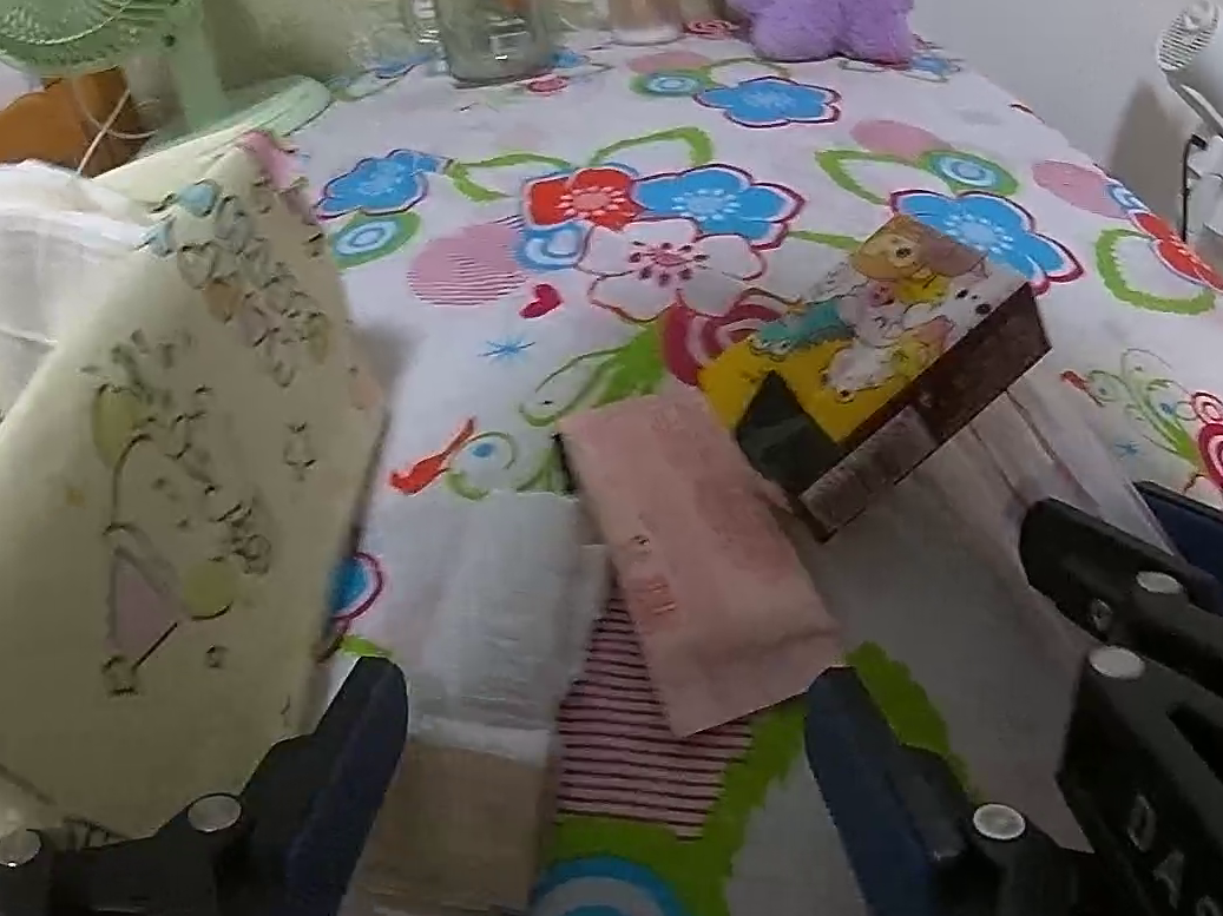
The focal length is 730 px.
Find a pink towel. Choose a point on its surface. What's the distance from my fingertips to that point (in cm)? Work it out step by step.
Where the fingertips would meet: pixel (597, 671), depth ~ 13.1 cm
Pink towel: pixel (698, 554), depth ~ 15.8 cm
Forward = object depth - fingertip depth = 15.8 - 13.1 = 2.7 cm
Right of the fingertips ~ 2.2 cm
Down from the fingertips ~ -1.9 cm
Distance = sqrt(forward**2 + right**2 + down**2) = sqrt(2.7**2 + 2.2**2 + (-1.9)**2) = 4.0 cm
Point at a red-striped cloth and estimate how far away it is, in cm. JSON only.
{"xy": [639, 743], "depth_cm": 13.9}
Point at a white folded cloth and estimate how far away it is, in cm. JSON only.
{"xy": [38, 248], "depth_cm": 12.7}
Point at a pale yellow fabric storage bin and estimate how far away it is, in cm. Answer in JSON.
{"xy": [120, 483], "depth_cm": 9.0}
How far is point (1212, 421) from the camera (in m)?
0.173
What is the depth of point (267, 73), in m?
0.537
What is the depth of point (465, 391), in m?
0.218
